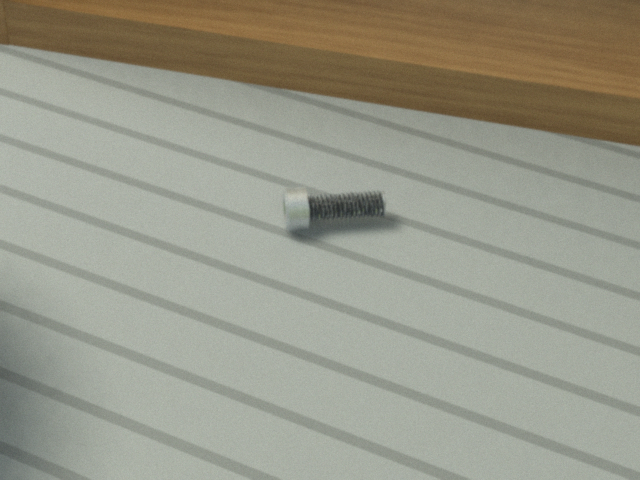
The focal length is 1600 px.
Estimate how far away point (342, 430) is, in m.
0.396
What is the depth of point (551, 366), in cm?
41.5
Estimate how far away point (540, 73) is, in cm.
49.8
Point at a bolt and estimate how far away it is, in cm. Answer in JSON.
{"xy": [328, 206], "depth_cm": 45.7}
